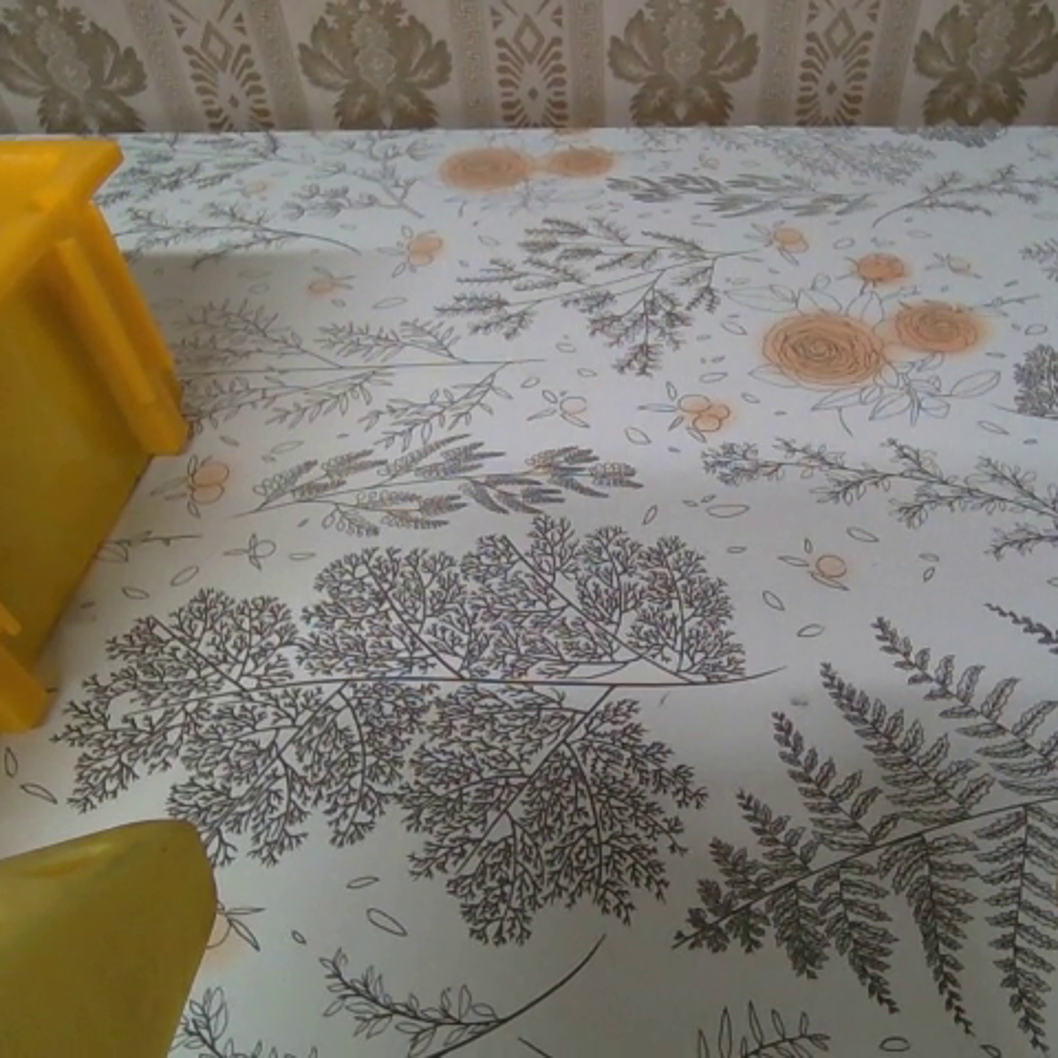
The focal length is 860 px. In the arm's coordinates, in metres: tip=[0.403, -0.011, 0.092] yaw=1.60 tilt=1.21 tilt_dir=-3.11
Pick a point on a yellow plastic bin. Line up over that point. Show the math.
Yellow plastic bin: pixel (45, 384)
Going straight down, the gripper lands at: (643, 1043)
Gap right in the image ≈ -0.136 m
Gap up in the image ≈ 0.125 m
Image right, in the arm's axes = (cos(yaw), sin(yaw)) = (cos(1.60), sin(1.60)) = (-0.029, 1.000)
Image up, in the arm's axes = (-sin(yaw), cos(yaw)) = (-1.000, -0.029)
Move = gap right * image right + gap up * image up = -0.136 * (-0.029, 1.000) + 0.125 * (-1.000, -0.029) = (-0.121, -0.140) m
Target = tip + move = (0.403, -0.011) + (-0.121, -0.140) = (0.282, -0.151) m
Length of the move = sqrt((-0.121)^2 + (-0.140)^2) = 0.185 m
Lined up to begin with (within 0.02 m)? 0.185 >= 0.02, so no
